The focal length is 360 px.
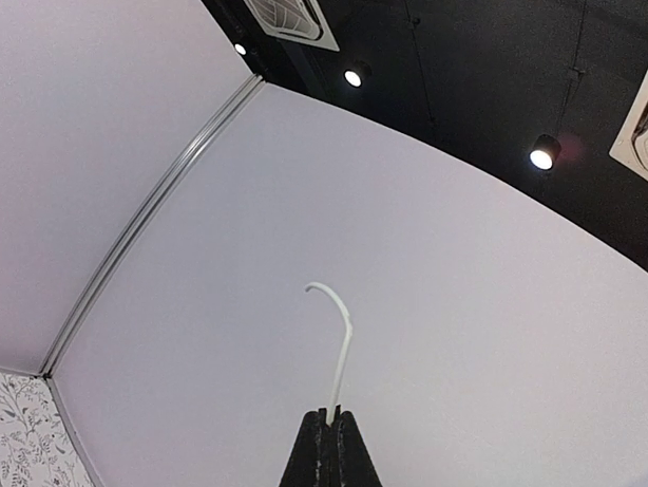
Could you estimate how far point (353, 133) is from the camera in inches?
25.65

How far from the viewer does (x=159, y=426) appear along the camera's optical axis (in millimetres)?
566

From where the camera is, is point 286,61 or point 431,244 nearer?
point 431,244

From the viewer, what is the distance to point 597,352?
1.239 ft

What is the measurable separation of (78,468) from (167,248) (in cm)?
53.2

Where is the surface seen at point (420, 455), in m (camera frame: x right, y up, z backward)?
(0.131, -0.289, -0.420)

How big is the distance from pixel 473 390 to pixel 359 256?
0.264 meters

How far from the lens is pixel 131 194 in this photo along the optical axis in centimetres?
73.1

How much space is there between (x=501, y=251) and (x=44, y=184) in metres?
0.822

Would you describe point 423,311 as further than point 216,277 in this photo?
No

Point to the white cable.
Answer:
(344, 349)

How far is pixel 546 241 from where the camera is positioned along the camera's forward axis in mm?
457

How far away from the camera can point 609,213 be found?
2.704 metres

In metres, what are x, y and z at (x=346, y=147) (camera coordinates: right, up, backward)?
(0.042, 0.177, -0.646)

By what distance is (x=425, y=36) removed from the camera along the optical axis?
2653 mm

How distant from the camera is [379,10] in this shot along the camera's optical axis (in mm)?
2688

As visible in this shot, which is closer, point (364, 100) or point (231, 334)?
point (231, 334)

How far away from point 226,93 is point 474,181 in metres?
0.590
